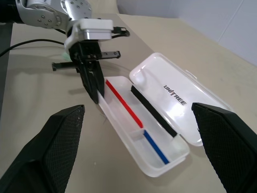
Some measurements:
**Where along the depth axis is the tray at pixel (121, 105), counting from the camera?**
Depth: 290mm.

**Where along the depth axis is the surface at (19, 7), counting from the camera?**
Depth: 244mm.

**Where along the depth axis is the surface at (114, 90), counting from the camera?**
Depth: 305mm.

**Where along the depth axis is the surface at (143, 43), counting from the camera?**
Depth: 521mm.

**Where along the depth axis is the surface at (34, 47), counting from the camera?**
Depth: 372mm.

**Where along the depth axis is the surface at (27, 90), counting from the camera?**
Depth: 276mm.

